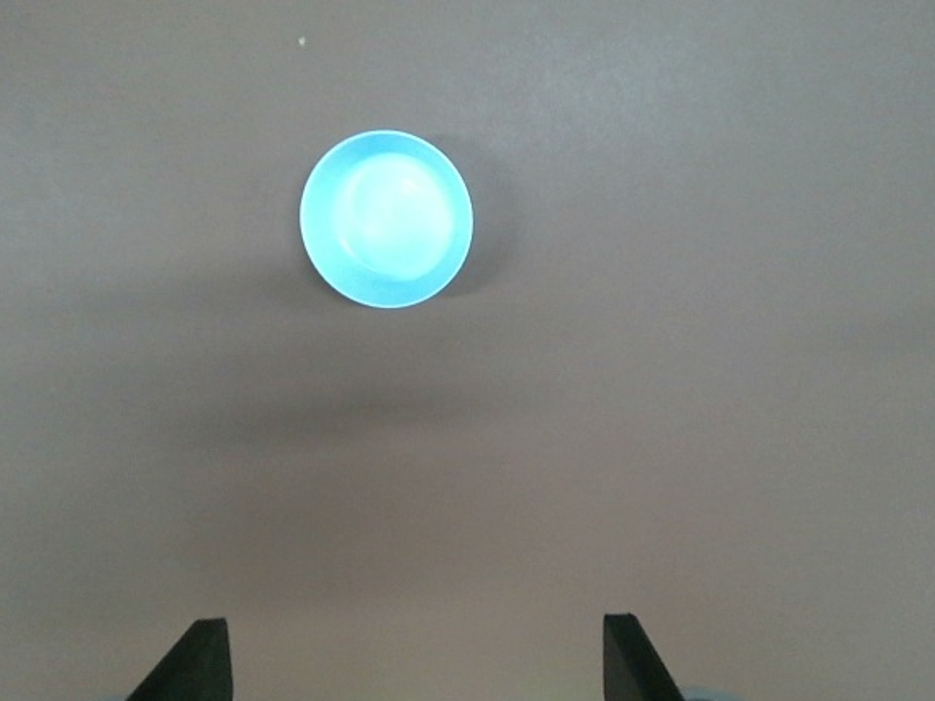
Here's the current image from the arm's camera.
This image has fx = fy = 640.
how far should the hand go to the side and up or down to be in front of the blue bowl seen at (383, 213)
In centimeters, please. Answer in JSON. Positive means right and down.
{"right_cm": -4.2, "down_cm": -15.8}

How far in front of the tool tip does the blue bowl sit along the gripper's axis, ignoring sideways offset? In centimeters, please. Answer in JSON.
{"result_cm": 33.0}

